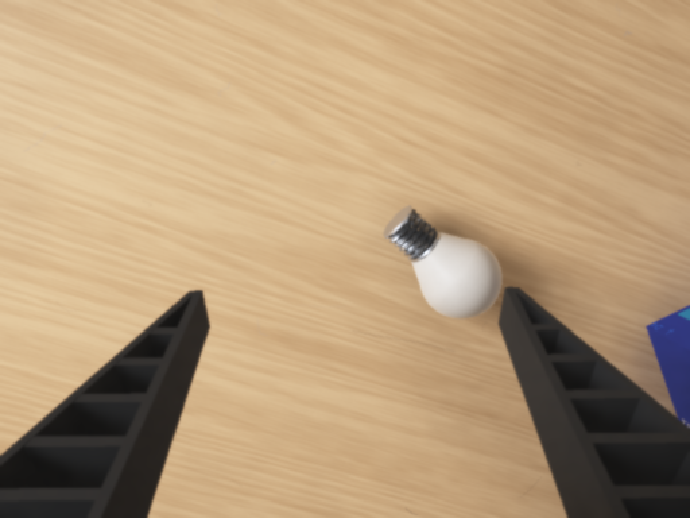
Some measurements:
lateral delta fingertips to the bulb at (446, 266)
right by 3.1 cm
Sideways, where's the surface at (630, 41) compared to the fingertips?
right by 9.6 cm
Should you shift left or right to be lined up with the surface at (212, 8)?
left
